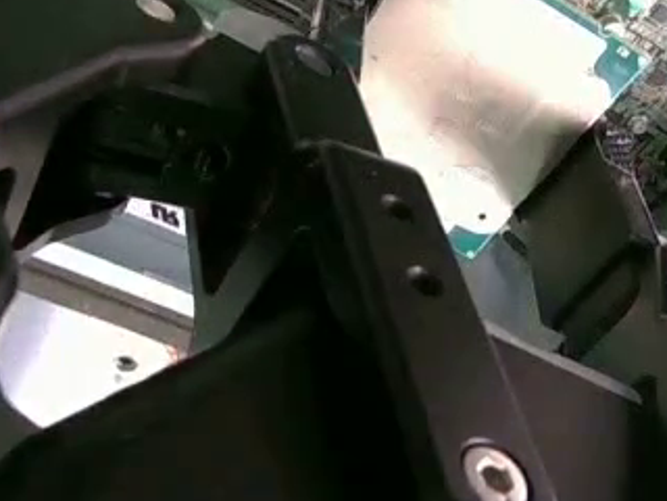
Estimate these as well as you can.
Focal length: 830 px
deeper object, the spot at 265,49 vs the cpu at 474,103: cpu at 474,103
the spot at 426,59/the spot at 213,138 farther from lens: spot at 426,59
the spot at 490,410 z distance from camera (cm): 7.4
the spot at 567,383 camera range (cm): 9.5
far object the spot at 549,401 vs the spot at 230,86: spot at 230,86
